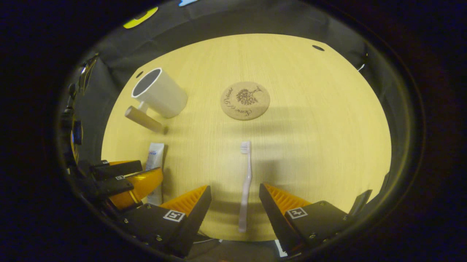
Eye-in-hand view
Query: How about the round cork coaster, does it exceed 5.9 cm across?
Result: yep
Query: Is it the white cup or the round cork coaster that's closer to the camera?
Result: The white cup is the nearer one.
